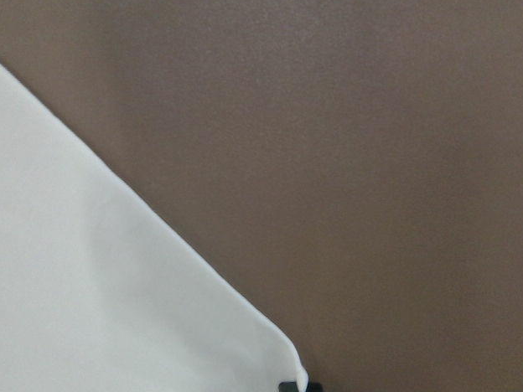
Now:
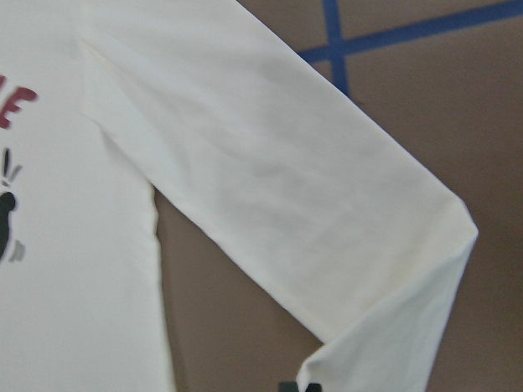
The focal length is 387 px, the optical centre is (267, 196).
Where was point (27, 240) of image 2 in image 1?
out of view
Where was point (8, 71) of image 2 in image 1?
out of view
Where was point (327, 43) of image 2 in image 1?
out of view
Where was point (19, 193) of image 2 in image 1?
out of view
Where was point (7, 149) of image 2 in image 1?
out of view
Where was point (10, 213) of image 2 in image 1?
out of view
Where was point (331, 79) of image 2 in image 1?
out of view
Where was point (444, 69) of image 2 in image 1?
out of view
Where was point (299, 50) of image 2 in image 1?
out of view
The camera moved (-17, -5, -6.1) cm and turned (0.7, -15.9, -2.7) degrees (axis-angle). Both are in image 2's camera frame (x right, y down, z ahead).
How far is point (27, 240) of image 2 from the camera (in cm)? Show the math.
Same point in image 1: out of view, so can't triangulate
Estimated depth: about 35.7 cm
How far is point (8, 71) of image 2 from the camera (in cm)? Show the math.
Same point in image 1: out of view, so can't triangulate
Estimated depth: about 36.0 cm
